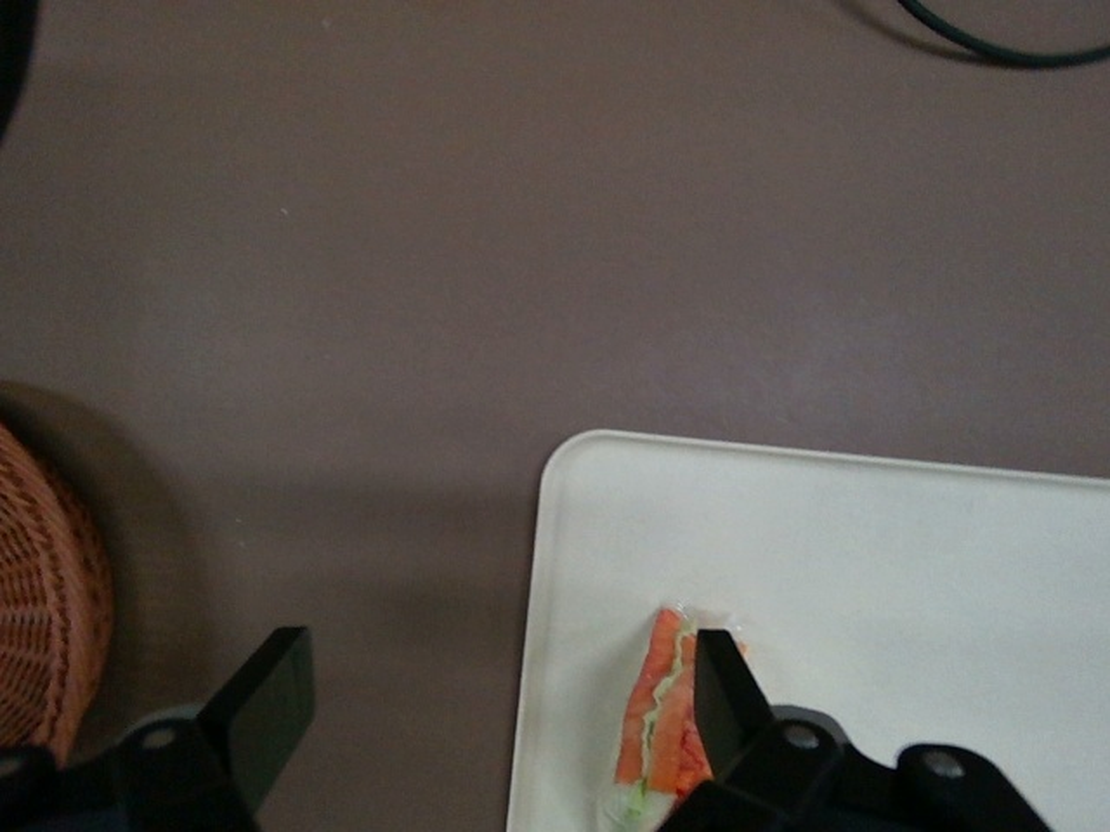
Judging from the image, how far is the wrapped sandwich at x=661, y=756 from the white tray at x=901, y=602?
approx. 0.166 m
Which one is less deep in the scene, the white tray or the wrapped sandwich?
the wrapped sandwich
